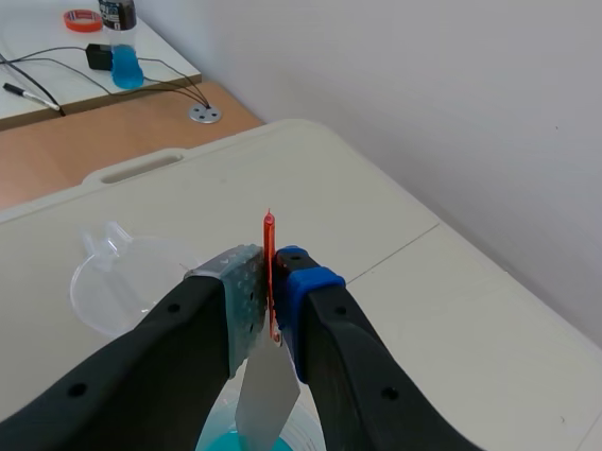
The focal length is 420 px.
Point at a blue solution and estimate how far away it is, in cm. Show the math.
Position in the image: (127, 74)
Opposite edges: (127, 46), (127, 88)
Apparent size = 88 - 46 = 42 px
True size: about 9.0 cm
Depth = focal length * true size / apparent size = 420 * 9.0 / 42 = 90.0 cm
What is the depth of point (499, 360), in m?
0.429
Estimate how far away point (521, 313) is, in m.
0.472
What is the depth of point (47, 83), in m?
0.907
